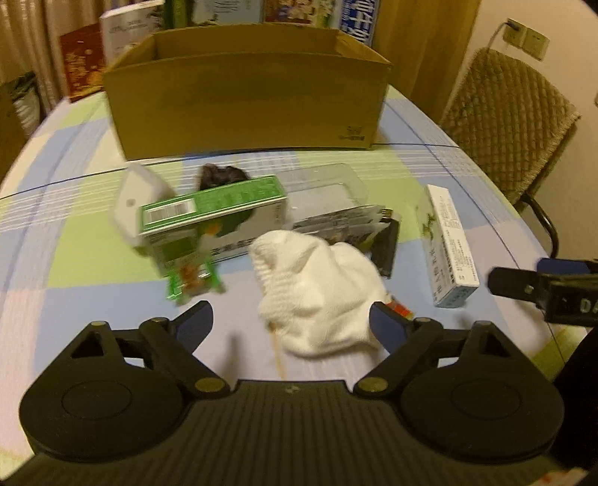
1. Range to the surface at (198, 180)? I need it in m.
~0.25 m
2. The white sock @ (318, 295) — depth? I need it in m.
~0.17 m
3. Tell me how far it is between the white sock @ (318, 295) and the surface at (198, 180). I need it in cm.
~16 cm
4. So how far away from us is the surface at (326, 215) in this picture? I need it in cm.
~22 cm
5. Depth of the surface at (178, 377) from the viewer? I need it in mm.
~62 mm
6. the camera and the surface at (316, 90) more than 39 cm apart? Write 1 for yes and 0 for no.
0
